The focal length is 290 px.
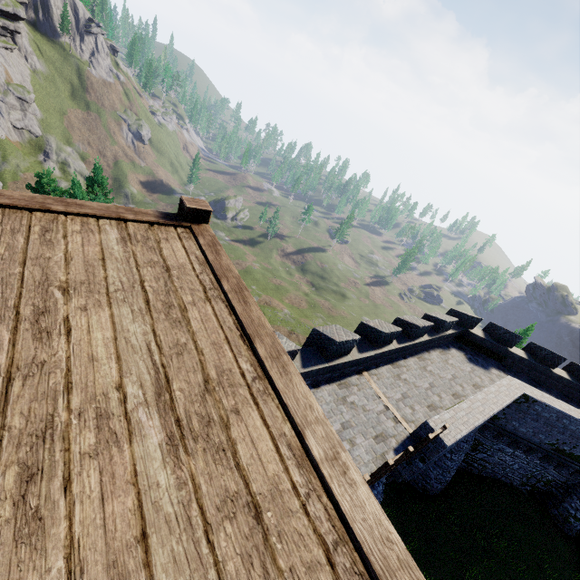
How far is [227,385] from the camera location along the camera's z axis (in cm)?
195

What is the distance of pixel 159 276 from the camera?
2549 millimetres

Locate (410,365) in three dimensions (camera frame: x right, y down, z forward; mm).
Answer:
(6014, 3790, 14523)

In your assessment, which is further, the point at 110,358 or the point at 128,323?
the point at 128,323

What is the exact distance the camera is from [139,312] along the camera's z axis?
215 cm

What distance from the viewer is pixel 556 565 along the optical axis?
15500 millimetres

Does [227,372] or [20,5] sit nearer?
[227,372]

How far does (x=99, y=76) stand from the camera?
77.3 m

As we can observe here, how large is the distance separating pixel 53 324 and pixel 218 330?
104cm

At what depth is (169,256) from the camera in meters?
2.84

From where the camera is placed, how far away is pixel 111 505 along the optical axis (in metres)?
1.26

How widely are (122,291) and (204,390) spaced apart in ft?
3.47

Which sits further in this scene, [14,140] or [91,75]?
[91,75]

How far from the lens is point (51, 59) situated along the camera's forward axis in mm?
68500

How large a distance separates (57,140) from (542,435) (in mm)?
93882

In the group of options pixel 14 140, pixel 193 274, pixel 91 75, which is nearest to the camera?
pixel 193 274

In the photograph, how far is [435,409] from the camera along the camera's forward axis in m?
12.7

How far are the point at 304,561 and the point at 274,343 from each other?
4.33 ft

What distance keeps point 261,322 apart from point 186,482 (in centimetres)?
131

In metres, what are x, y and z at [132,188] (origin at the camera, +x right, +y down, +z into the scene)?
(-41.58, -26.96, 76.69)

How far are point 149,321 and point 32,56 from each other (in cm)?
9870

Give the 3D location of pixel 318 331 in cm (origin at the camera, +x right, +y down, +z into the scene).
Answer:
(109, 157, 1107)

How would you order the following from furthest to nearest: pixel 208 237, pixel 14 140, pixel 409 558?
pixel 14 140 → pixel 208 237 → pixel 409 558
